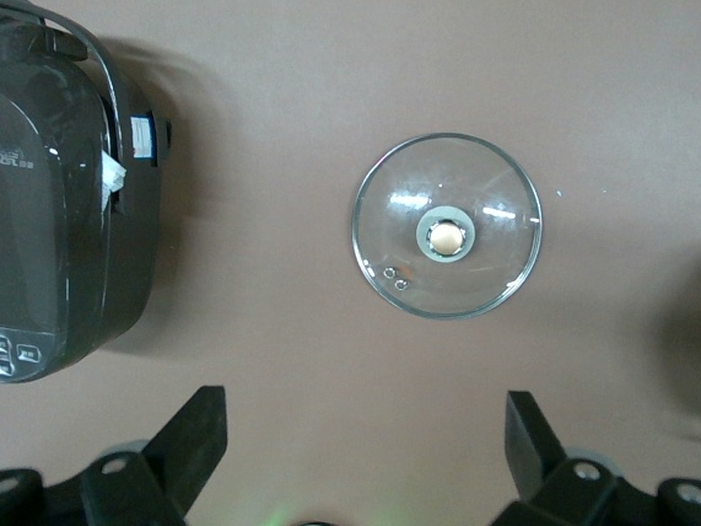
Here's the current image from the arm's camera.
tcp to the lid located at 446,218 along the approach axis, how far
~40.8 cm
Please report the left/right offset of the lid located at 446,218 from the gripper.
right by 6.8 cm
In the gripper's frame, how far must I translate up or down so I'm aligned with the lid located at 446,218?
up by 4.8 cm
